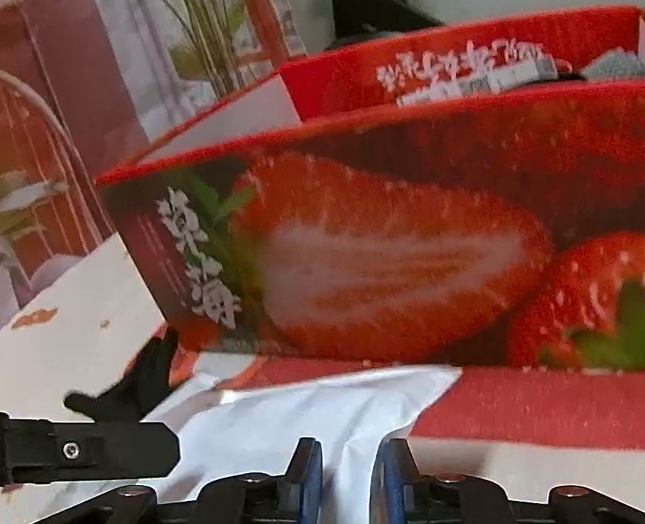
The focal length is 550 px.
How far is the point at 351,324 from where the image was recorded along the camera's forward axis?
0.27m

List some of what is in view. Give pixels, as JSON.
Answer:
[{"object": "pouch", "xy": [319, 435]}]

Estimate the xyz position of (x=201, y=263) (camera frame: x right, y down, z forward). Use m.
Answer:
(-0.066, 0.000, 0.300)

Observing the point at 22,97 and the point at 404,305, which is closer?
the point at 404,305

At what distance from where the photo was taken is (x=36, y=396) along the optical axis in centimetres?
37.6

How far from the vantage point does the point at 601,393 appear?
0.694ft

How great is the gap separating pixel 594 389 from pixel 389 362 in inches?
4.09

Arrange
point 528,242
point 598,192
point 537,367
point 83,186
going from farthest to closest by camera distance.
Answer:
1. point 83,186
2. point 537,367
3. point 528,242
4. point 598,192

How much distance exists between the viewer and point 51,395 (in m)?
0.37

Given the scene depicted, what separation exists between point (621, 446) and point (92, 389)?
32.6 cm

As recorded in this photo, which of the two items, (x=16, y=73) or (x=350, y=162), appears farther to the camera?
(x=16, y=73)

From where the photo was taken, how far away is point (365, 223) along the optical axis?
23.6 centimetres

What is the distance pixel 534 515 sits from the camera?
0.08m

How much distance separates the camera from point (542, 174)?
0.19 meters

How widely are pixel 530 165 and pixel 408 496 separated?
0.14 m

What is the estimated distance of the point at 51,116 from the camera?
0.57 metres

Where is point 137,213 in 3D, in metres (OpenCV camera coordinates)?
(-0.103, -0.028, 0.300)

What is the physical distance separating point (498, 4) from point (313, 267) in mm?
1076
